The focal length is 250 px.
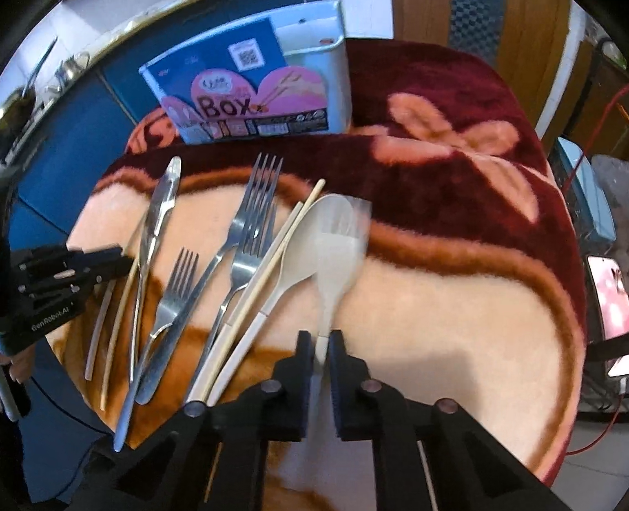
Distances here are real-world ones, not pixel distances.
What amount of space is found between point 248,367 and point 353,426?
79mm

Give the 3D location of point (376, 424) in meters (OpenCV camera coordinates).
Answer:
(0.019, 0.050, 0.060)

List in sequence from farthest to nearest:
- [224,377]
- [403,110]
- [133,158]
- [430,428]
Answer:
[133,158]
[403,110]
[224,377]
[430,428]

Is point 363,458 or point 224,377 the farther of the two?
point 224,377

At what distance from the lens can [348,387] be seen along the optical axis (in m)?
0.08

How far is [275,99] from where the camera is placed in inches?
6.45

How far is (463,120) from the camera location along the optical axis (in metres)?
0.19

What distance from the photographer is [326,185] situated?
0.548 feet

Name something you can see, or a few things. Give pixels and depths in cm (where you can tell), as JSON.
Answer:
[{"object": "white spoon", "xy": [335, 257], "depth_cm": 13.5}, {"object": "phone", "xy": [615, 293]}]

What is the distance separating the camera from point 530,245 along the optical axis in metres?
0.12

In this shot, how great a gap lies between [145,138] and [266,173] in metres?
0.30

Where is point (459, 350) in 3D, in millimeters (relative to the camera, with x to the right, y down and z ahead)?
(76, 48, 108)

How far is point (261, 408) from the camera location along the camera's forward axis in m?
0.07

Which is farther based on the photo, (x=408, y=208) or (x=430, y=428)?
(x=408, y=208)

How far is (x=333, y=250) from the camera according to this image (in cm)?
13.7

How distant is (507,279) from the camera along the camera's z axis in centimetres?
11.7

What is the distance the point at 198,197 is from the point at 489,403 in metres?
0.25

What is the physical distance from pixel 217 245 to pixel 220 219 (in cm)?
2.1
